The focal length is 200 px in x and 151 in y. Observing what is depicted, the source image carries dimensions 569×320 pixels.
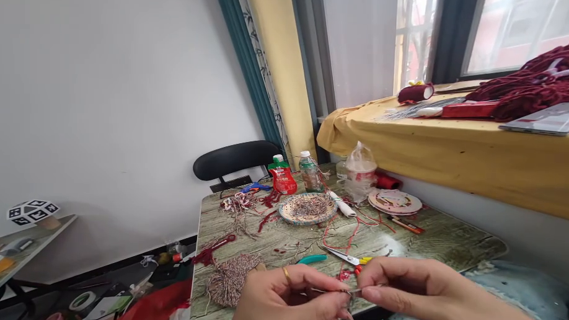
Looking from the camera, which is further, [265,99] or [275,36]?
[265,99]

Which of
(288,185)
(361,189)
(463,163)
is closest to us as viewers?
(463,163)

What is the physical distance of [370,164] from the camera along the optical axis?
0.651m

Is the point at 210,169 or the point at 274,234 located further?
the point at 210,169

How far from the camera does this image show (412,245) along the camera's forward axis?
475 millimetres

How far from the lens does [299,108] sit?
2.741 ft

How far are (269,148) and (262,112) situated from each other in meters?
0.243

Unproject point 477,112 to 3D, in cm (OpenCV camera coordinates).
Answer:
(41.0, -13.5, 46.5)

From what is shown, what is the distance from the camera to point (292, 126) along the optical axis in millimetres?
862

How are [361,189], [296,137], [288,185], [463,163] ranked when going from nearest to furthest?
[463,163] < [361,189] < [288,185] < [296,137]

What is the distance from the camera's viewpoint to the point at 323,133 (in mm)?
849

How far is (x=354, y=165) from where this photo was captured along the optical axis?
662mm

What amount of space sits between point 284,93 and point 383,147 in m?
0.455

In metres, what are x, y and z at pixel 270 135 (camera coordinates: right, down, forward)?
(-0.076, -0.177, 1.055)

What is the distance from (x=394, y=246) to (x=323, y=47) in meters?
0.833

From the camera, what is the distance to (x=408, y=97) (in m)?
0.760

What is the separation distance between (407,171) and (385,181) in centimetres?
10.3

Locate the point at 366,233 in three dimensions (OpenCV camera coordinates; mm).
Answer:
(216, 261, 527)

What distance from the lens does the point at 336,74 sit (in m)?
0.753

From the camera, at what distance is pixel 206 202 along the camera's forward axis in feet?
2.737

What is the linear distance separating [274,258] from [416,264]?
40.8 centimetres

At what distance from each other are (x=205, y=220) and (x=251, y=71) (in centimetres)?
85.4

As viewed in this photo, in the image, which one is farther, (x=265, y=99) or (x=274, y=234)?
(x=265, y=99)
